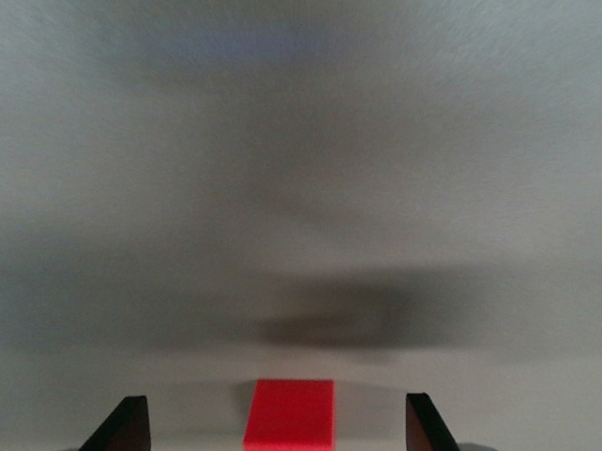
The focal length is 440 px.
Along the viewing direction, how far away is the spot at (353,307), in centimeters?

About 18.0 cm.

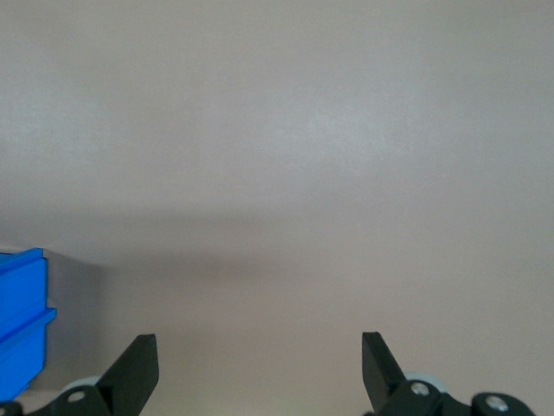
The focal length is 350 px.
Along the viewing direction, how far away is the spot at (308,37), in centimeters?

About 59.8 cm.

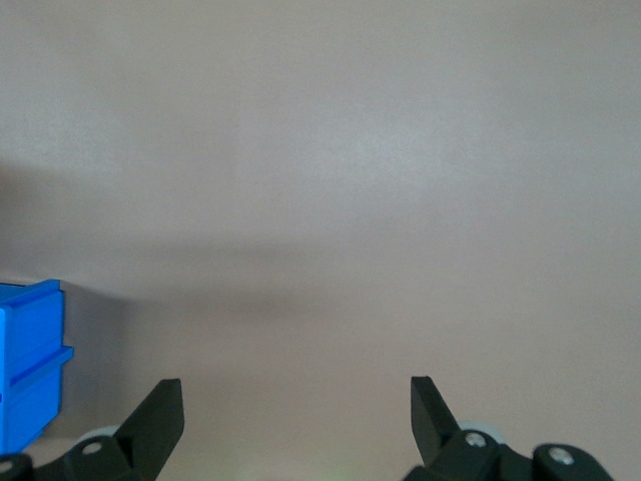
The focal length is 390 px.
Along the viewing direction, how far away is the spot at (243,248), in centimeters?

About 64.2 cm.

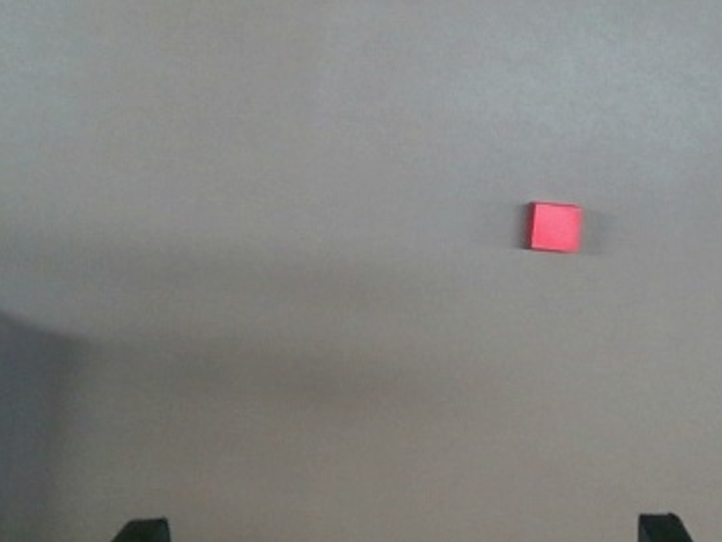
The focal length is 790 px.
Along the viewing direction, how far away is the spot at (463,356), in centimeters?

About 65.5 cm.

